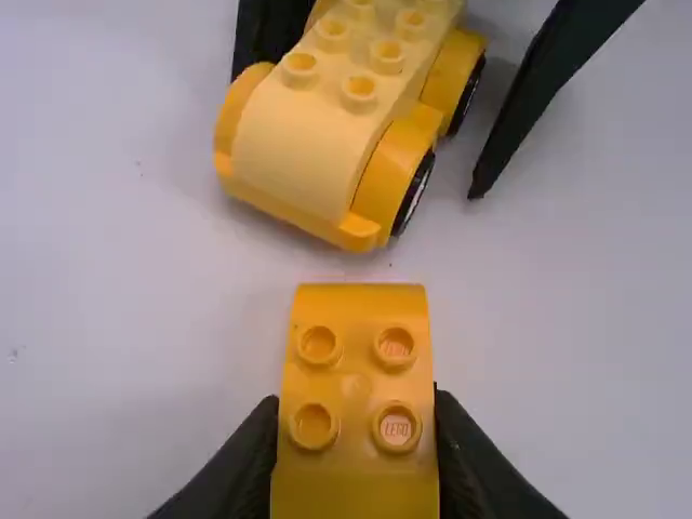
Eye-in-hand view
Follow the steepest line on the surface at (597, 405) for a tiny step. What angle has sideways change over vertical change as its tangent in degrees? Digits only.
90
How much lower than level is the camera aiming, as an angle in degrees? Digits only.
62
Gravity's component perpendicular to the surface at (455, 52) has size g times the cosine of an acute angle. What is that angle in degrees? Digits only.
20
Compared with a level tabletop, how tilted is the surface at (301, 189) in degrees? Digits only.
65
